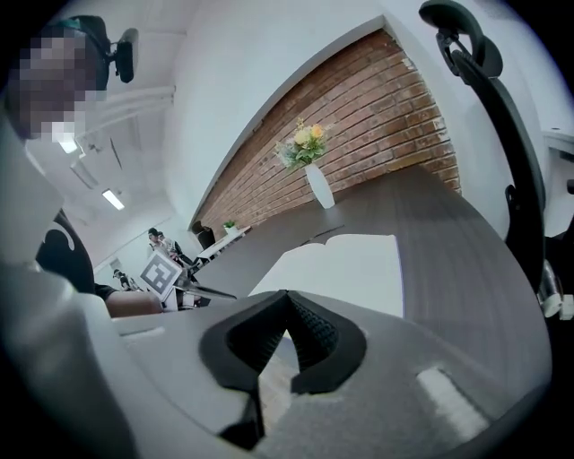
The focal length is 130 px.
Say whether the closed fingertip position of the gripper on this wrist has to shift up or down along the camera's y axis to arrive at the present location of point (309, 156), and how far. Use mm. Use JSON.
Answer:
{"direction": "up", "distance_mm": 320}

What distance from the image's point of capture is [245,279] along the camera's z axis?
14.63 inches

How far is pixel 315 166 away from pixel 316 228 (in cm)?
28.1

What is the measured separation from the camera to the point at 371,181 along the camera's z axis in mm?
605

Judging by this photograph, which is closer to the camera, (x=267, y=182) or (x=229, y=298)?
(x=229, y=298)

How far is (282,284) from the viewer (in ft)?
0.876

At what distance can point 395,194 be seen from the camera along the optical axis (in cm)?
35.4

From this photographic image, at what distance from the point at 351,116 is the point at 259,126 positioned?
630 millimetres

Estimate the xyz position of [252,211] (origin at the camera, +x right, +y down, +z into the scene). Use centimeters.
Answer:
(-36.5, -15.0, 141.1)

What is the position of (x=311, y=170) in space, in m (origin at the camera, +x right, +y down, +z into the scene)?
(0.106, -0.234, 0.557)

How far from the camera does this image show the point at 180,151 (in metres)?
1.508

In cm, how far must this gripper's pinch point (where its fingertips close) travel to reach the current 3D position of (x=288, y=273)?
19.5

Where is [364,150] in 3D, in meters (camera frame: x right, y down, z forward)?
(0.400, -0.388, 0.596)

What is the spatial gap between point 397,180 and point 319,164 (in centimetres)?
46.0

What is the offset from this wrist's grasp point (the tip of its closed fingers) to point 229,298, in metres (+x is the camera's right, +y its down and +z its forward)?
(-0.110, 0.094, 0.138)

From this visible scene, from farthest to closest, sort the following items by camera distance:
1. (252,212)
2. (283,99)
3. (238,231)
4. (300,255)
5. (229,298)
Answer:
1. (238,231)
2. (252,212)
3. (283,99)
4. (300,255)
5. (229,298)

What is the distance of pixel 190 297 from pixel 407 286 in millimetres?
332

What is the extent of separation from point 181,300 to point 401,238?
1.336ft

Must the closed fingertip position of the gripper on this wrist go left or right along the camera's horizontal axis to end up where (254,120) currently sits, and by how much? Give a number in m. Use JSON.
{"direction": "left", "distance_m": 0.205}

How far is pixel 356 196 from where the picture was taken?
1.744 ft

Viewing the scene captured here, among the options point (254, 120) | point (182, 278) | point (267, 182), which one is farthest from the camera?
point (267, 182)

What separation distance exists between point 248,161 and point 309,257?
3.522ft

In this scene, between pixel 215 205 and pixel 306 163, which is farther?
pixel 215 205

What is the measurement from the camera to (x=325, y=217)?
1.657 feet

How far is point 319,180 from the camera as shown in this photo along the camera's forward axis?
1.845ft

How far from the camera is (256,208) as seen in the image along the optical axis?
4.443 feet

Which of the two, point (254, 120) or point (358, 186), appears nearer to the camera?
point (358, 186)
